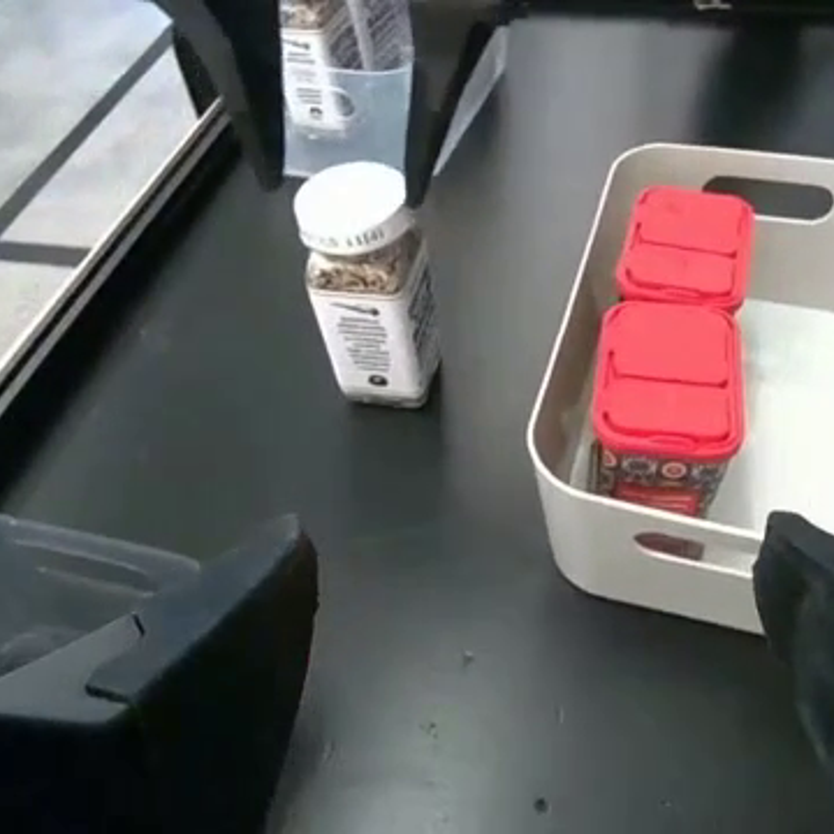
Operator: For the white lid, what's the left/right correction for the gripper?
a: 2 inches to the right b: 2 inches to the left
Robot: b
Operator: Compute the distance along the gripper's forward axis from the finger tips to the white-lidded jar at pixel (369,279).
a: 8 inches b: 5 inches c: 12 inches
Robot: a
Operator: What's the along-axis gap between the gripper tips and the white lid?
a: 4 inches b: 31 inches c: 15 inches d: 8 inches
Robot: d
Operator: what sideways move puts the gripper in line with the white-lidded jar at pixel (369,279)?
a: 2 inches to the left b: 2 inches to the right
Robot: a
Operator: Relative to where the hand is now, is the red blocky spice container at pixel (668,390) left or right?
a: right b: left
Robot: a
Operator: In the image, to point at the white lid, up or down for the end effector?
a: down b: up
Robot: b
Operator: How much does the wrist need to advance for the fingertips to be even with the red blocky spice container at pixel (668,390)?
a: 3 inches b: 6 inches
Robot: b
